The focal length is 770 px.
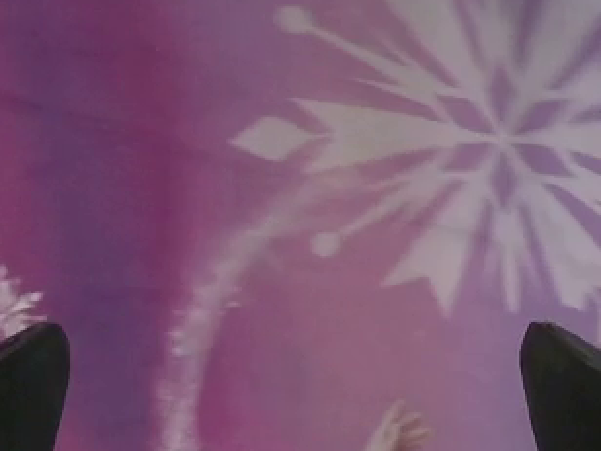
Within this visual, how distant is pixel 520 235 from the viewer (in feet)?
0.85

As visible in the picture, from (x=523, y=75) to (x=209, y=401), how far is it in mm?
188

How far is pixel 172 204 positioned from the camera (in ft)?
0.95

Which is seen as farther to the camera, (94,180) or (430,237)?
(94,180)

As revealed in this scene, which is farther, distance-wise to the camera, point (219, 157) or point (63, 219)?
point (63, 219)

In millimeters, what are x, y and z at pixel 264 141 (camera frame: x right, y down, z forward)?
(-13, -29, 270)

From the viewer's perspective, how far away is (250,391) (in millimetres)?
320

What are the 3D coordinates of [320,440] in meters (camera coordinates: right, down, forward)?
(0.009, 0.090, 0.321)

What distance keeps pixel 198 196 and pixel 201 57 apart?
2.07 inches

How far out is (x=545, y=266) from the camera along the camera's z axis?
262mm

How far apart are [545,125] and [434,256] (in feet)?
0.20

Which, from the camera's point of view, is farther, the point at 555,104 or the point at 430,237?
the point at 430,237

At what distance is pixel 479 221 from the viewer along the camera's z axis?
26.0cm

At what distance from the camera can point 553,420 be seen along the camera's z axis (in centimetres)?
13.1

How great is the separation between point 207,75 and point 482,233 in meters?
0.11

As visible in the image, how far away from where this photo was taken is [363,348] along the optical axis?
11.61 inches

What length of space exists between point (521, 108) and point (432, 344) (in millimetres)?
96

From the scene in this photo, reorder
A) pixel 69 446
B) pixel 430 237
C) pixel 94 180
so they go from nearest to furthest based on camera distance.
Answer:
pixel 430 237
pixel 94 180
pixel 69 446

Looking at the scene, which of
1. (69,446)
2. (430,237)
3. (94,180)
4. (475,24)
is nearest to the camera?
(475,24)

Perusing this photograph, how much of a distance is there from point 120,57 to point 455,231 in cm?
13.3

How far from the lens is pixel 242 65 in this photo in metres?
0.26

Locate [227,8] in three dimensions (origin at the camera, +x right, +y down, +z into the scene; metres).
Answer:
(-0.024, -0.072, 0.254)

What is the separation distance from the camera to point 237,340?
31.1cm
